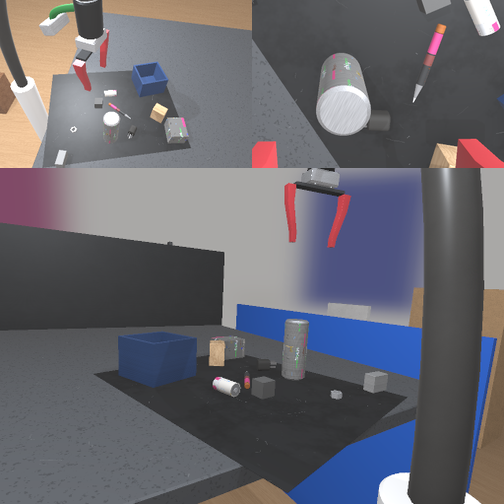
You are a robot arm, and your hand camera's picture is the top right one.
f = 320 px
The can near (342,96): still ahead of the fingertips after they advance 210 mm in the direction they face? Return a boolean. False
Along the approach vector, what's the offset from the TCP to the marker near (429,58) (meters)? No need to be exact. 0.28
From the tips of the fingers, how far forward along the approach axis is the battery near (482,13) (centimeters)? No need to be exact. 27
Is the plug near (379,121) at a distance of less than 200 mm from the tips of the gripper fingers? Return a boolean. False
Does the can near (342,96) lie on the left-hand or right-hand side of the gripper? left
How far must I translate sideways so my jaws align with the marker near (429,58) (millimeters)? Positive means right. +104
